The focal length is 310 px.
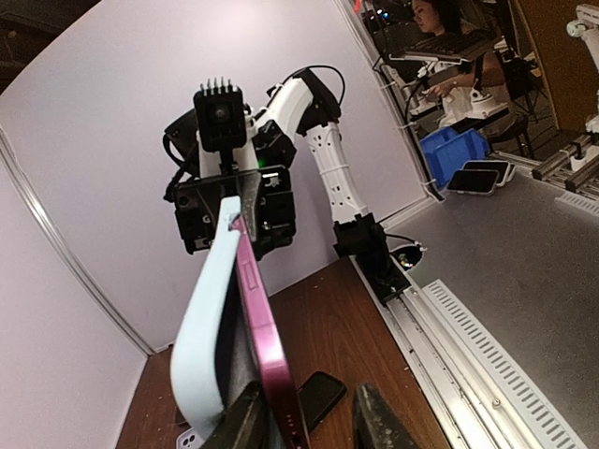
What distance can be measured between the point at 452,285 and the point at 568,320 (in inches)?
8.82

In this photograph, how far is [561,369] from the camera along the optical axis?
0.281 metres

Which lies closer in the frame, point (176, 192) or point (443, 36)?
point (176, 192)

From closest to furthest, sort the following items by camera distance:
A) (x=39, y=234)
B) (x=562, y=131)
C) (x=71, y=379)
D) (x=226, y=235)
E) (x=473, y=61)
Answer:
1. (x=226, y=235)
2. (x=473, y=61)
3. (x=71, y=379)
4. (x=39, y=234)
5. (x=562, y=131)

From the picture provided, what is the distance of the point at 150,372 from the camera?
0.778 meters

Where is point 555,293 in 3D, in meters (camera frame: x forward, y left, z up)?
(0.374, -0.377, -0.089)

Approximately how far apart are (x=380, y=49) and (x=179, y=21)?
499 mm

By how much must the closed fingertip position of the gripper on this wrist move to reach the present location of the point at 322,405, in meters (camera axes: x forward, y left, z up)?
(0.347, -0.021, -0.212)

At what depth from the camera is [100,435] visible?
554 millimetres

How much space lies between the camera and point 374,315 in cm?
57.1

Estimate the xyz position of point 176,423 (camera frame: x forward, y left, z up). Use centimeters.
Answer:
(54.3, 27.7, -39.7)

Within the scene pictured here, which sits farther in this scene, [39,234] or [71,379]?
[39,234]

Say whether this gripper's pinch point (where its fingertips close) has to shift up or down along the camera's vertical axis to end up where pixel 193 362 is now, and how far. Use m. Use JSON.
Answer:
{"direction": "up", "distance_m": 0.022}

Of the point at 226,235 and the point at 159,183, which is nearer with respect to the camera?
the point at 226,235

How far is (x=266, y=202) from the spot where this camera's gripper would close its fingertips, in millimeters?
186

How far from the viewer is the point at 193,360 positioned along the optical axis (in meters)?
0.068

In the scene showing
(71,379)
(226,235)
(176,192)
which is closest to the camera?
(226,235)

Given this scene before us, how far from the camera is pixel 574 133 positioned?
6.612 ft

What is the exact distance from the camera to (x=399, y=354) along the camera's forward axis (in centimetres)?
46.1

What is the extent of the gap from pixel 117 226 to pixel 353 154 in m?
0.674

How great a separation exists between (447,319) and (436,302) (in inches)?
1.95

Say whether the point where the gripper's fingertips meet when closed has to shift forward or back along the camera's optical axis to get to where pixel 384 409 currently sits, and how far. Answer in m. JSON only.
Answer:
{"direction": "back", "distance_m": 0.020}

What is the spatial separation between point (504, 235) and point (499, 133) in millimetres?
956

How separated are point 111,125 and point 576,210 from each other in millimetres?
1090

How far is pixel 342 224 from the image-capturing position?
0.600 meters

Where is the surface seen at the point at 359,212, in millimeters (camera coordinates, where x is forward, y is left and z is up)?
(588, -97, 41)

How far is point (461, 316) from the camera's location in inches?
17.84
